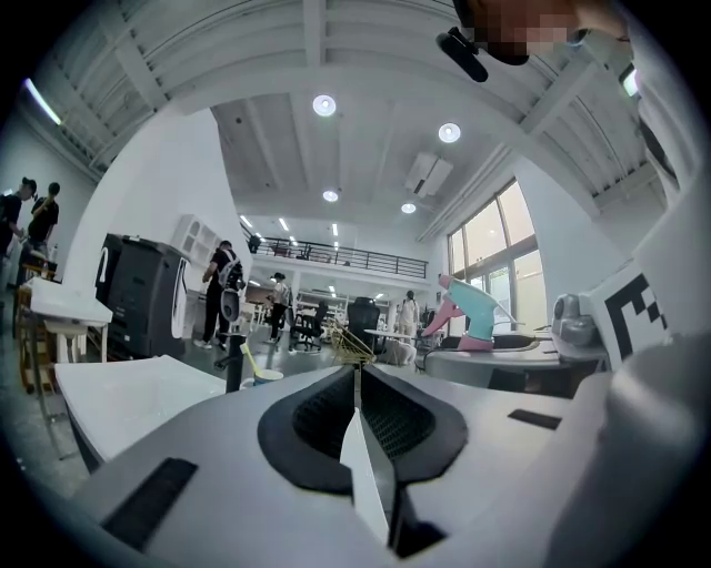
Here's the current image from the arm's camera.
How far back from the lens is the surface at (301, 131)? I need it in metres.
3.566
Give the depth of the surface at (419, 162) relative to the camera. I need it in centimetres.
382.2
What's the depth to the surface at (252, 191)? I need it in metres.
5.303
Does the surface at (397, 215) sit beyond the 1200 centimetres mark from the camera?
No
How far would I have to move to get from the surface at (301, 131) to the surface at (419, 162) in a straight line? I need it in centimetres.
335.6
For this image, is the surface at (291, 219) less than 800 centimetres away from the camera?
Yes
